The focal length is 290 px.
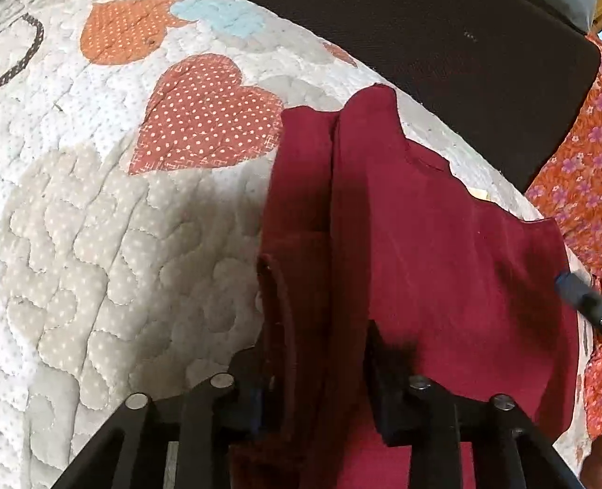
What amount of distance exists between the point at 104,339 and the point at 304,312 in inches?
3.29

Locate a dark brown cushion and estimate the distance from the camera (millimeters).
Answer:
[439, 39], 232 millimeters

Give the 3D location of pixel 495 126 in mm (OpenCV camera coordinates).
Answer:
(251, -160, 294)

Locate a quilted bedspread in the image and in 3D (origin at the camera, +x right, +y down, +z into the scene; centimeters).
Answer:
(88, 235), at (-9.4, -0.5, 10.2)

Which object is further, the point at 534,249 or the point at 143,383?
the point at 534,249

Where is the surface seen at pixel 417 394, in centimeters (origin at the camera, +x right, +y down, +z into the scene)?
(3.2, 4.2, 6.8)

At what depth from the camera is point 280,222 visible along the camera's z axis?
0.404 ft

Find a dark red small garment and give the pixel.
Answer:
(439, 254)

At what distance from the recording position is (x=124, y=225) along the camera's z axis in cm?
11.2

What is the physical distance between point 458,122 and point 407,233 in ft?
0.84

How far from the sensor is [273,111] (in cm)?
16.7

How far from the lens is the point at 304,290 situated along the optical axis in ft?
0.34

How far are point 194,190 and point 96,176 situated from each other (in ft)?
0.17

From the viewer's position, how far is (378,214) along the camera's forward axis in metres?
0.14

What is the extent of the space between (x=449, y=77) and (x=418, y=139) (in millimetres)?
126

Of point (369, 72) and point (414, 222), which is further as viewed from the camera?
point (369, 72)

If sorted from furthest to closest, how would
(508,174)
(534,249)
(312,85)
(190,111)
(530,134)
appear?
(508,174) → (530,134) → (534,249) → (312,85) → (190,111)

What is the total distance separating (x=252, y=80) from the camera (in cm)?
16.8

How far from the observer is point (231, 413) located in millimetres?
68

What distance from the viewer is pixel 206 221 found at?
0.13 metres
